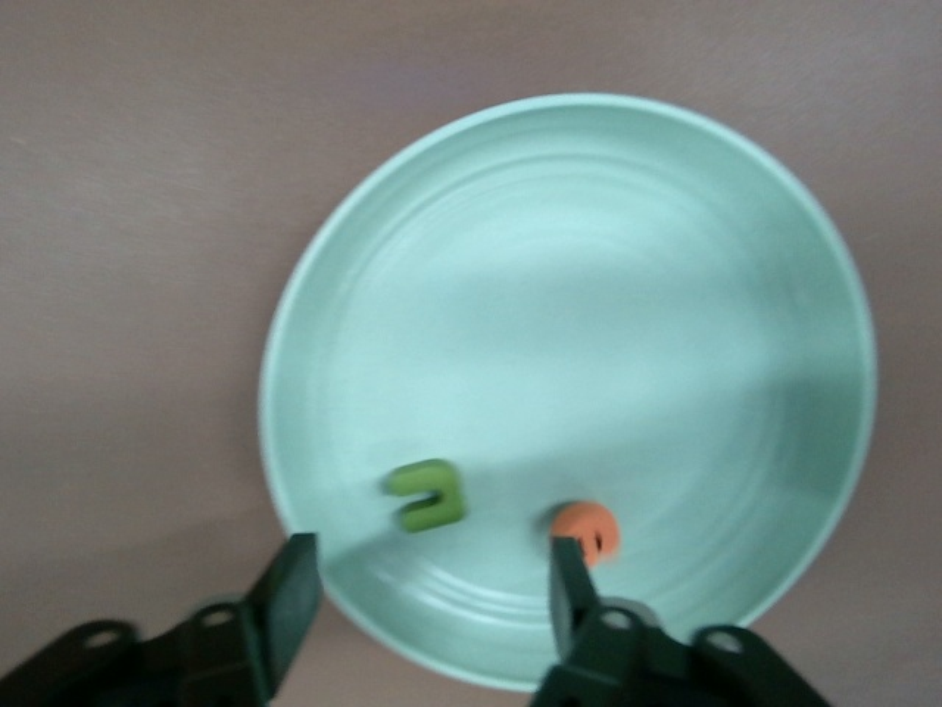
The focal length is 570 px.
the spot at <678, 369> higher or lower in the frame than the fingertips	higher
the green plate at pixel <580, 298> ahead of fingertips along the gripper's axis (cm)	4.2
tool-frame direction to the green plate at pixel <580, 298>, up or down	up
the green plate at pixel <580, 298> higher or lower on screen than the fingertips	higher
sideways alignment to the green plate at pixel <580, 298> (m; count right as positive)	0.048
